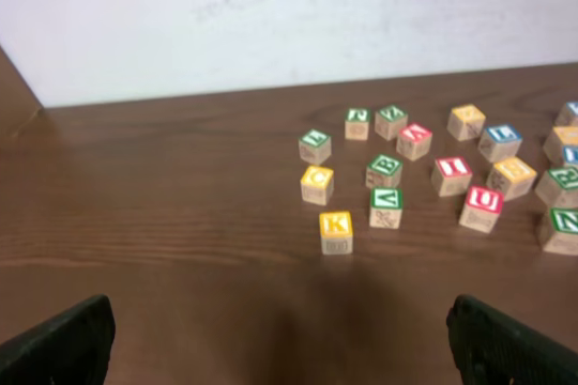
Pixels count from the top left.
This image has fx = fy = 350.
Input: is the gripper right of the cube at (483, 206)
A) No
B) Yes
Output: A) No
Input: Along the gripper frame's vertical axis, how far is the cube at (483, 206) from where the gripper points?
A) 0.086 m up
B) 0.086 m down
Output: B) 0.086 m down
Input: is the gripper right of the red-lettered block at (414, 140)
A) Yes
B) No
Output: B) No
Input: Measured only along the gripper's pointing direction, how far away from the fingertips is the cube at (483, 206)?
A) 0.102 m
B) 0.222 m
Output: B) 0.222 m
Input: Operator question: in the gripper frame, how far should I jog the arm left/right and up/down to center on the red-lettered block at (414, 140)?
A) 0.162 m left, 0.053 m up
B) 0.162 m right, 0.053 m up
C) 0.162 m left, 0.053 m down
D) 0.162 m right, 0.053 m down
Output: D) 0.162 m right, 0.053 m down
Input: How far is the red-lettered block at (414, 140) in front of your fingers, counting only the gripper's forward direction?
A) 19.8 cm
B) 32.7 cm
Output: B) 32.7 cm
